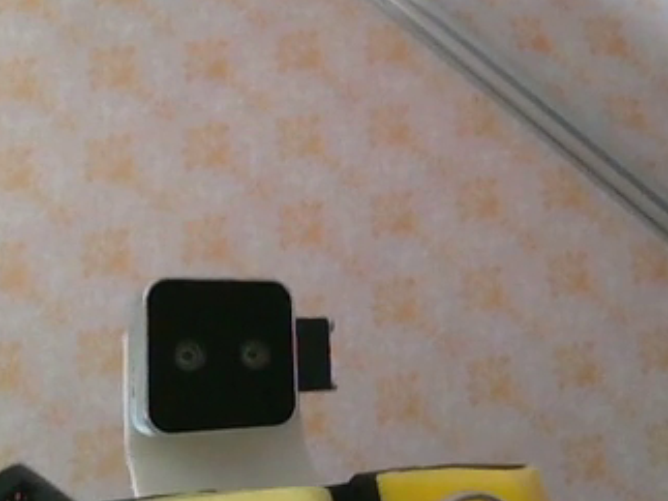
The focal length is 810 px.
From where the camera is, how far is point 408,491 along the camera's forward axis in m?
0.181

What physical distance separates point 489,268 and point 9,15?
0.552m

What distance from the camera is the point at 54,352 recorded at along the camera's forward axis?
783 millimetres

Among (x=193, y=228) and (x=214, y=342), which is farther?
(x=193, y=228)

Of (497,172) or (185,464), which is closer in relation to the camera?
(185,464)

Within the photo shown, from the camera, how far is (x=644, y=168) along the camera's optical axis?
2.725 ft

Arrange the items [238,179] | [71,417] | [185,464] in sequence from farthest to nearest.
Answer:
[238,179] → [71,417] → [185,464]

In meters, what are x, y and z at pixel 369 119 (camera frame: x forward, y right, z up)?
(0.858, 0.038, 0.138)

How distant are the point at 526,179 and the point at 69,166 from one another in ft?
1.529

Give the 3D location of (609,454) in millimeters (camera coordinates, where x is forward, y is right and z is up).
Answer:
(794, 280, -207)

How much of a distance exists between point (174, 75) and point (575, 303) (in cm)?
47.8

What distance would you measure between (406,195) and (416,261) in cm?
7.1

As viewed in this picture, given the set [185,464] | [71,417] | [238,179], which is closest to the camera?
[185,464]

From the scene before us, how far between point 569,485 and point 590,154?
13.58 inches

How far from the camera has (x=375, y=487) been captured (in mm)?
190

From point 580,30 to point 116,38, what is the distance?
1.529 feet

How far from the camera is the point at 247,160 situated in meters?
0.839

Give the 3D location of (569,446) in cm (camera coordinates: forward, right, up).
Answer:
(79.4, 23.8, -19.8)

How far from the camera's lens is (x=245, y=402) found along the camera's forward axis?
227mm

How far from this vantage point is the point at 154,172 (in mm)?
829

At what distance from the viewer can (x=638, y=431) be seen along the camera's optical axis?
2.627ft

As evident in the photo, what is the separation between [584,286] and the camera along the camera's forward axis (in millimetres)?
832

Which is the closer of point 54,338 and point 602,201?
point 54,338
